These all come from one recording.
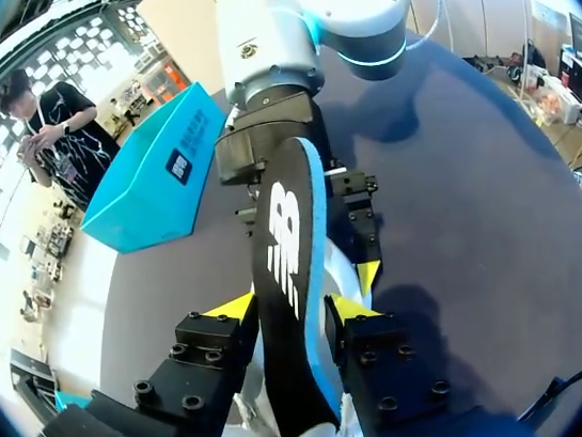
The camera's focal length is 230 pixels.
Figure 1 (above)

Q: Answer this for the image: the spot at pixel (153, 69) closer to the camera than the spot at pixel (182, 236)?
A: no
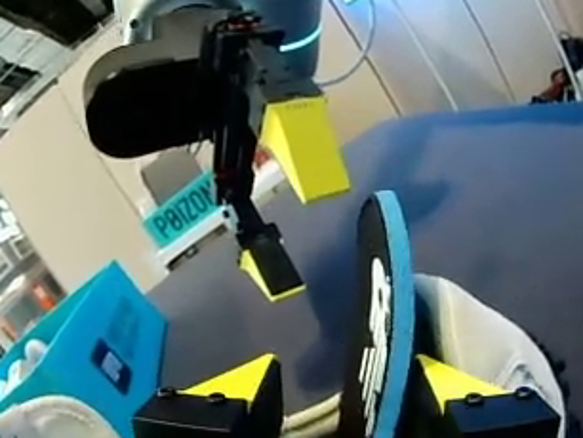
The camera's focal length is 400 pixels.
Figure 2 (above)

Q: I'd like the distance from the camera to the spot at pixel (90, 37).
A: 230.0 inches
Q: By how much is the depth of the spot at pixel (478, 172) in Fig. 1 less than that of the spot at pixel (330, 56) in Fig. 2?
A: 70.9 inches
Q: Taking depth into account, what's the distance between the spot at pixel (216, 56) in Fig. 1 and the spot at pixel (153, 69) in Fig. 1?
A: 78.8 inches
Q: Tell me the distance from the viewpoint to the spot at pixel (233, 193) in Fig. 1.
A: 14.8 inches
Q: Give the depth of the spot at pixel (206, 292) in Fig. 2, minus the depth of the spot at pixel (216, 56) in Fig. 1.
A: -42.8 inches
